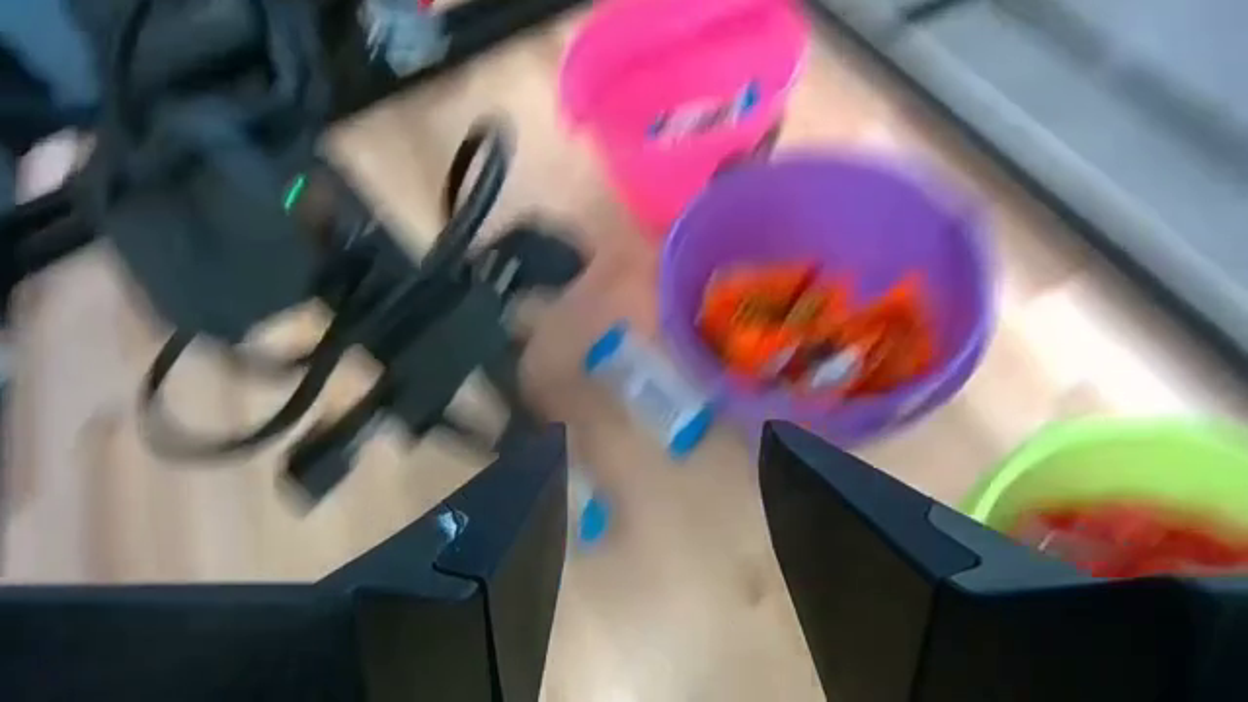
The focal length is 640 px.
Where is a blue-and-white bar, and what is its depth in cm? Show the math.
Location: (648, 392)
Edge pixels: (630, 410), (670, 367)
Apparent size = √((670 − 630)² + (410 − 367)²) = 59 px
True size ≈ 3.8 cm
Distance = focal length × true size / apparent size = 640 × 3.8 / 59 = 41.2 cm
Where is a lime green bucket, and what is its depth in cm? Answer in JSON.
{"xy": [1112, 496], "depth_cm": 26.2}
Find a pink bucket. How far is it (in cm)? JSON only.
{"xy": [683, 94], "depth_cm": 46.5}
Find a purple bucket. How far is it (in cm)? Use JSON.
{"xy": [829, 293], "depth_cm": 36.9}
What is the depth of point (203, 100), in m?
0.233
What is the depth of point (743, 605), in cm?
33.3
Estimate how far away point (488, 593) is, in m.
0.057
